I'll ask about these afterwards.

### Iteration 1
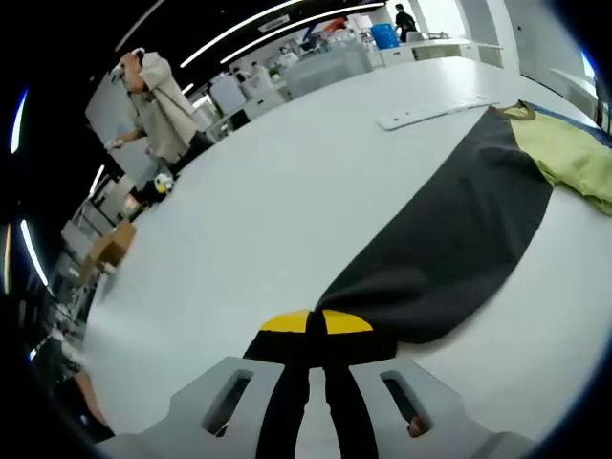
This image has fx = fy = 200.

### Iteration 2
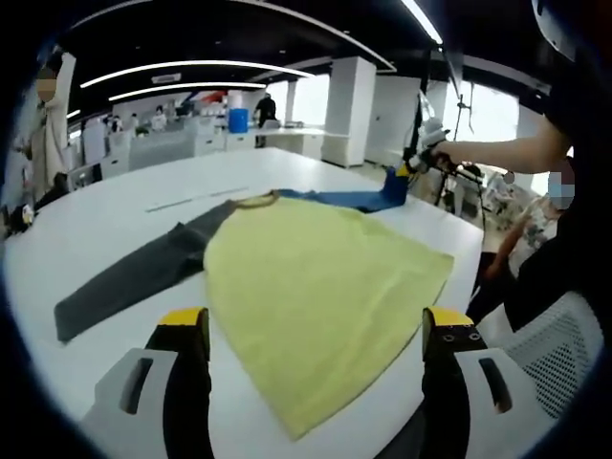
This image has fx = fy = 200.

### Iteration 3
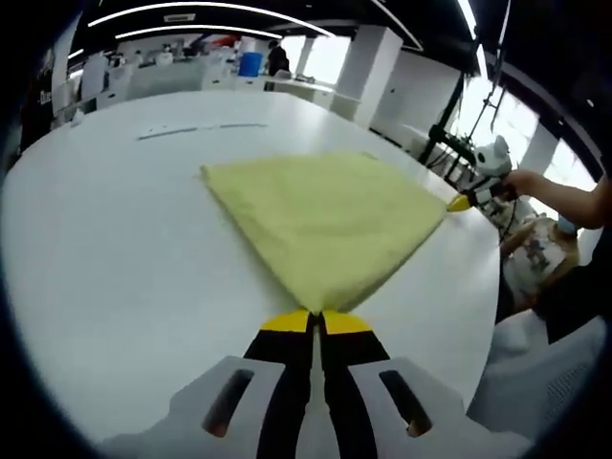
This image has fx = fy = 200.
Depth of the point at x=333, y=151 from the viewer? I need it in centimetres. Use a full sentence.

The picture puts the point at x=333, y=151 at a depth of 38.7cm.

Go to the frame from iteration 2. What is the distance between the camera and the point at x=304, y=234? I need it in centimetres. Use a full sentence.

The depth of the point at x=304, y=234 is 35.8cm.

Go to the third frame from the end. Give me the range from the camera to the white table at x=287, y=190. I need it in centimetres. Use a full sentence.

The camera is separated from the white table at x=287, y=190 by 29.3cm.

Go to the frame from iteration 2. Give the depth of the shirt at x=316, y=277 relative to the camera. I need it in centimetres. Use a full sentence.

The scene depth at the shirt at x=316, y=277 is 26.7cm.

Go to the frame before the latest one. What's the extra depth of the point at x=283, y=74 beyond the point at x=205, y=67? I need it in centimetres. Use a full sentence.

The distance from the camera to the point at x=283, y=74 minus the distance to the point at x=205, y=67 comes out to 137.9cm.

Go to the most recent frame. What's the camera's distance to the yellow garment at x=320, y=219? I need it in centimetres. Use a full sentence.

Relative to the camera, the yellow garment at x=320, y=219 sits at a depth of 20.5cm.

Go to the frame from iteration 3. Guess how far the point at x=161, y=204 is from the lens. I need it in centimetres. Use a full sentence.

The camera sees the point at x=161, y=204 at a depth of 16.5cm.

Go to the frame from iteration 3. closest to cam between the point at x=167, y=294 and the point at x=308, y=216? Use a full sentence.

Of the point at x=167, y=294 and the point at x=308, y=216, the camera is closer to the point at x=167, y=294.

